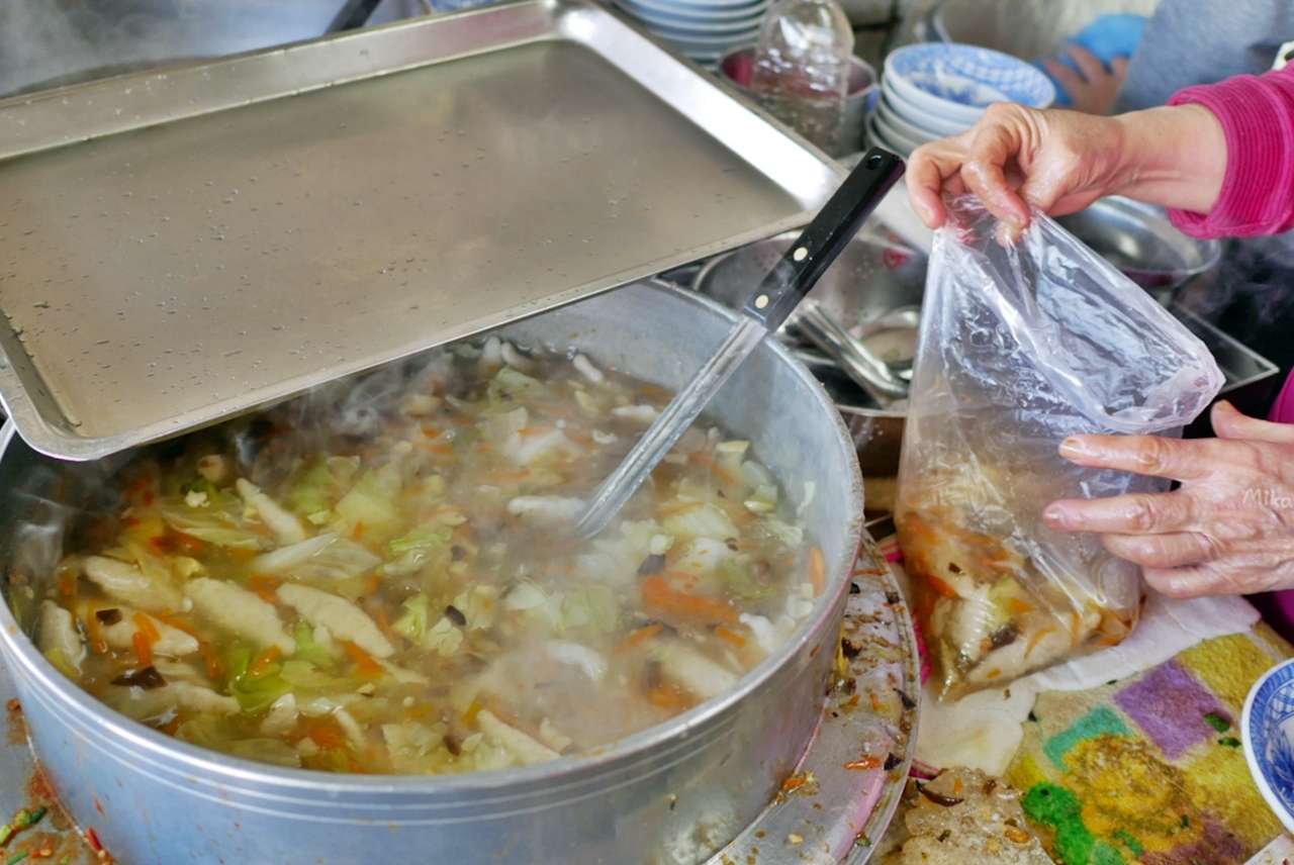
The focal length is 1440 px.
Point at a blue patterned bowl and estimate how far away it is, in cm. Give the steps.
Location: (962, 80)
Opposite edges: (886, 73), (1054, 88)
Apparent span = sqrt((1054 - 886)^2 + (88 - 73)^2) = 169 px
Actual span: about 13.5 cm
Distance from the camera = focal length * actual span / apparent span = 1440 * 13.5 / 169 = 115.0 cm
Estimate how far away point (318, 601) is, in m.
0.710
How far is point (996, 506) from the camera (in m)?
0.792
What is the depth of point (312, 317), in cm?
68.2
